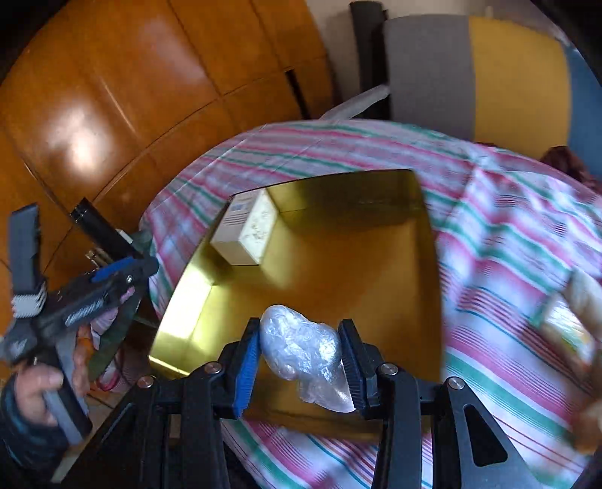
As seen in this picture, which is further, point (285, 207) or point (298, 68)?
point (298, 68)

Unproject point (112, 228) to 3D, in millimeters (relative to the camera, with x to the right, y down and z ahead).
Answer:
(-467, -86, 432)

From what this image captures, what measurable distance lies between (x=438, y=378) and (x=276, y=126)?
76.5cm

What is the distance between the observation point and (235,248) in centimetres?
28.2

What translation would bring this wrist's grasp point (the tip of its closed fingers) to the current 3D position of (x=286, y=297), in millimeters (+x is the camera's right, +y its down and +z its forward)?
(-16, 2, 128)

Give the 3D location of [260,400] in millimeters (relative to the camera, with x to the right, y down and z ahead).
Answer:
(-38, 133, 195)

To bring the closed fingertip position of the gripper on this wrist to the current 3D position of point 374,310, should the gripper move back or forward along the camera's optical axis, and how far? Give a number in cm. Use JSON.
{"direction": "forward", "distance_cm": 8.3}

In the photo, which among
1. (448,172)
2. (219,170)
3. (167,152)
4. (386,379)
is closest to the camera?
(386,379)

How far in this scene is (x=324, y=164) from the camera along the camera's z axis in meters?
0.406

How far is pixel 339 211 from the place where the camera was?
308 millimetres

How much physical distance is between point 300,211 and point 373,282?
16.3 cm

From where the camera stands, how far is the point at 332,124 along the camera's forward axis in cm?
49.5

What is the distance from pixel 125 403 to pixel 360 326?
0.642ft

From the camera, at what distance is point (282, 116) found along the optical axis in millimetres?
1006

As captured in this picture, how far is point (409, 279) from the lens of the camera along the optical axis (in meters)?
0.214

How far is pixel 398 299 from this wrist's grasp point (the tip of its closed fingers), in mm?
122

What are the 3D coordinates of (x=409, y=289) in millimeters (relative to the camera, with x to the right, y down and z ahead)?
(107, 26, 208)

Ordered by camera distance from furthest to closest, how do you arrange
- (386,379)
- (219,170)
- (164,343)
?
(219,170) > (164,343) > (386,379)

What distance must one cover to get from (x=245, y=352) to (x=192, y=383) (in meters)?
0.027

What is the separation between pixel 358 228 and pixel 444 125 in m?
0.780

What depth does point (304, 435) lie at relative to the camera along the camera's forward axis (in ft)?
0.529

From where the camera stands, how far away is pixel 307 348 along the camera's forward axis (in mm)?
103

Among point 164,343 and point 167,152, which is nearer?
point 164,343

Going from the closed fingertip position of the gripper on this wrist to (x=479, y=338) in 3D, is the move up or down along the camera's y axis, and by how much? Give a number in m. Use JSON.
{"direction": "down", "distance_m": 0.030}

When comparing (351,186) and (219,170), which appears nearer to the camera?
(351,186)

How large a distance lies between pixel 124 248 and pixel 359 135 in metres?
0.630

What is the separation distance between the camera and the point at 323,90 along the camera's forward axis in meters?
1.051
